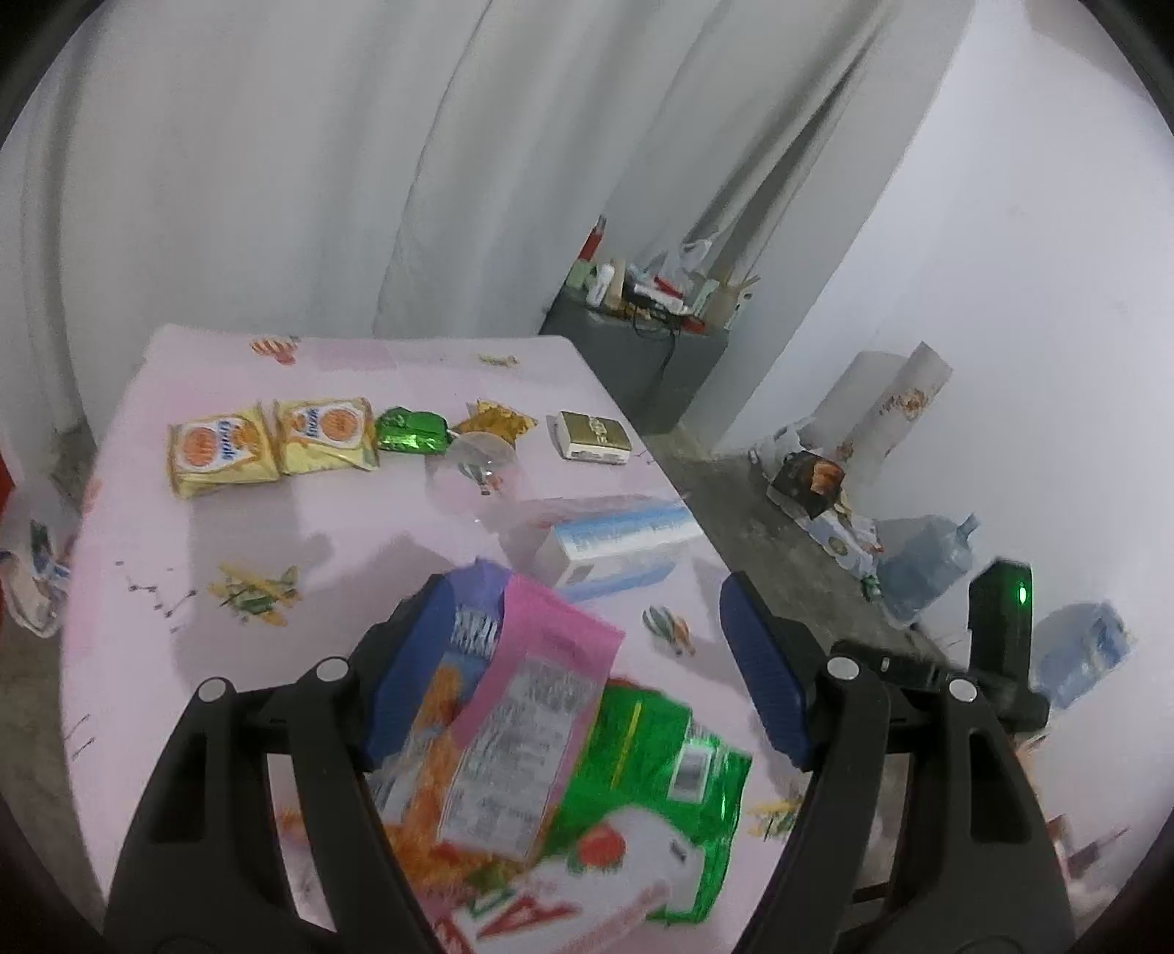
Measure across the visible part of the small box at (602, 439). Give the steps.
Real span ≈ 8.2 cm
Edges: (556, 434), (630, 442)
Span in pixels = √((630 − 556)² + (442 − 434)²) = 74 px
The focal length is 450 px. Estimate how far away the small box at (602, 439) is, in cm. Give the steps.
Distance = focal length × real span / span in pixels = 450 × 8.2 / 74 = 49.9 cm
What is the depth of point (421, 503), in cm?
35.5
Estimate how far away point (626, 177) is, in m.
0.990
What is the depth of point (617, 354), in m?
1.085
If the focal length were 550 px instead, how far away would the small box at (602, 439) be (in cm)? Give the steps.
Distance = focal length × real span / span in pixels = 550 × 8.2 / 74 = 60.9 cm
